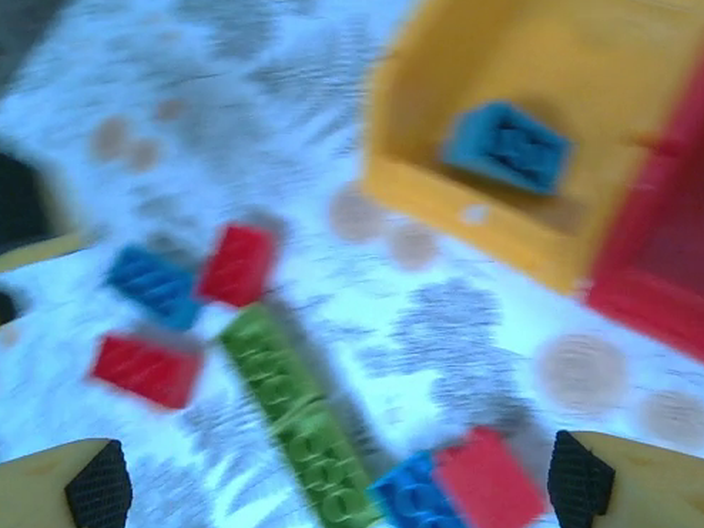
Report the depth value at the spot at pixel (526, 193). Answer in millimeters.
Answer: roughly 293 millimetres
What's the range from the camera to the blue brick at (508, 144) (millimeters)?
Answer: roughly 276 millimetres
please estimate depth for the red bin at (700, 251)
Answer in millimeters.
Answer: roughly 259 millimetres
